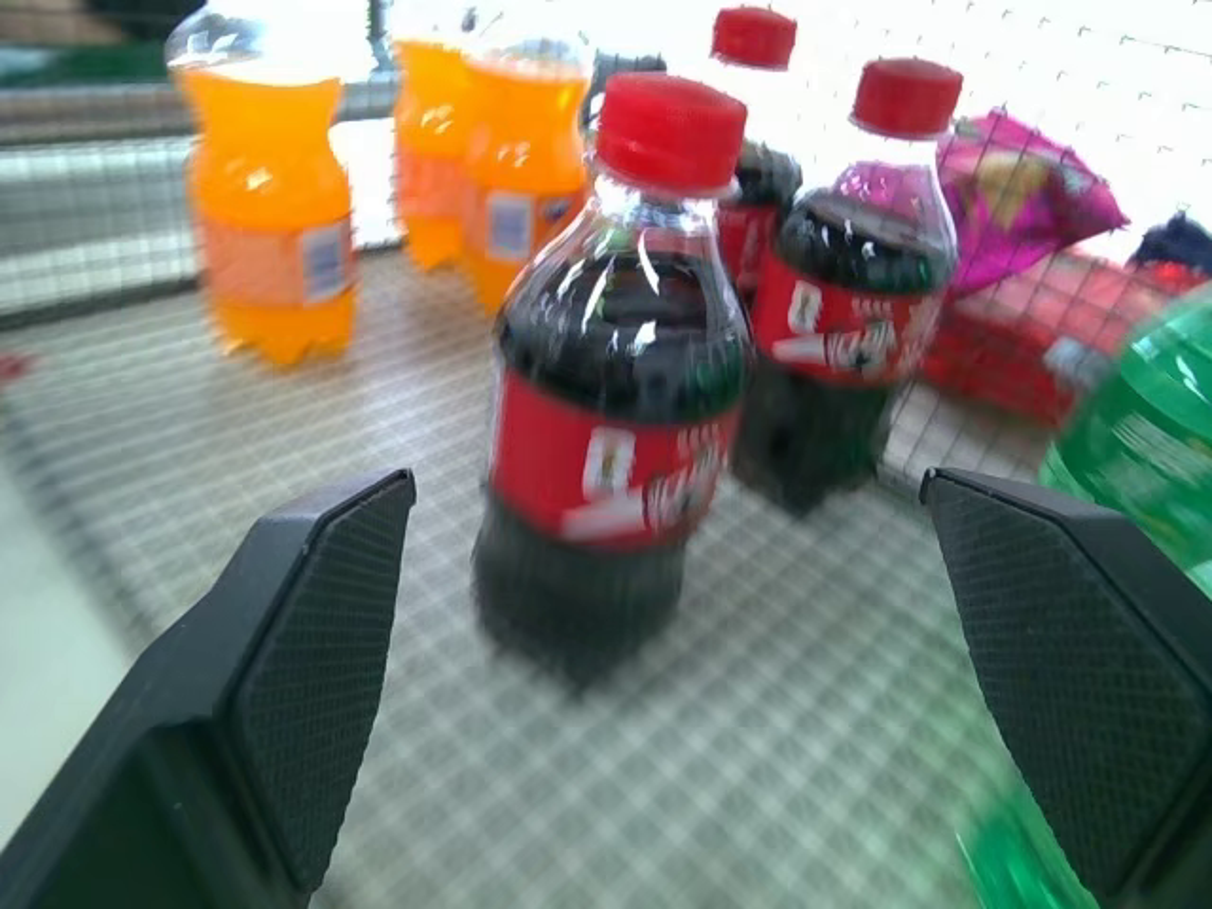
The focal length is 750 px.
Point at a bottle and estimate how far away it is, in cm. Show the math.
Position in the image: (860, 256)
Edge pixels: (780, 504), (924, 61)
Apparent size = √((924 - 780)² + (504 - 61)²) = 466 px
Actual size ≈ 15.9 cm
Depth = focal length · actual size / apparent size = 750 · 15.9 / 466 = 25.6 cm
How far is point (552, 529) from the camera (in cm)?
19.7
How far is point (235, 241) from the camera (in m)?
0.286
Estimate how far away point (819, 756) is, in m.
0.212
